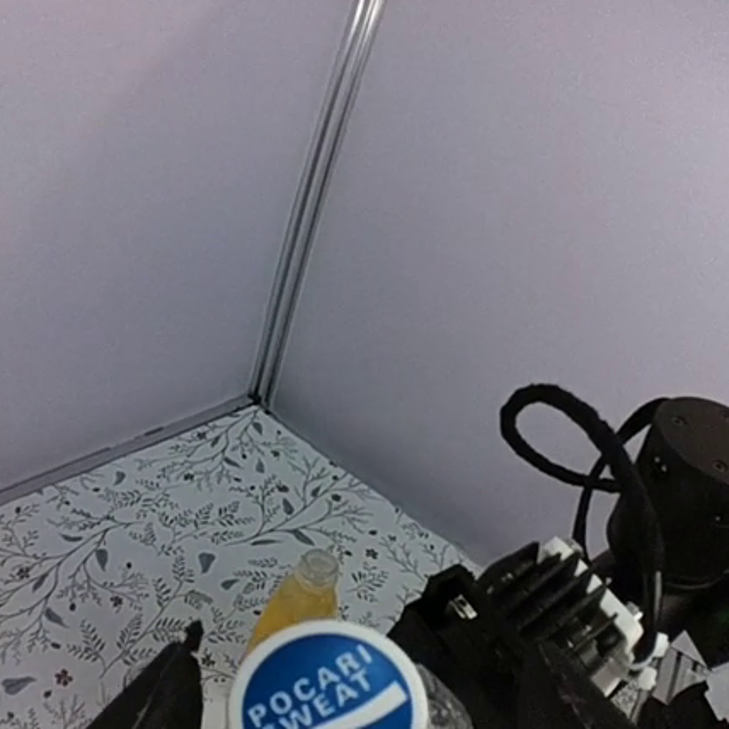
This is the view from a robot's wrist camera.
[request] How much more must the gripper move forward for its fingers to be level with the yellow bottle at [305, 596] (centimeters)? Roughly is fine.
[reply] 23 centimeters
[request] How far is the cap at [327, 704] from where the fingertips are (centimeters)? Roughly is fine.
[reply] 2 centimeters
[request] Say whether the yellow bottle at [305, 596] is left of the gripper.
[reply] yes
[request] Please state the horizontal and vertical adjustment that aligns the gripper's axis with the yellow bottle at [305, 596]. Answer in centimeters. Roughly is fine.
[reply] 4 centimeters left, then 22 centimeters down
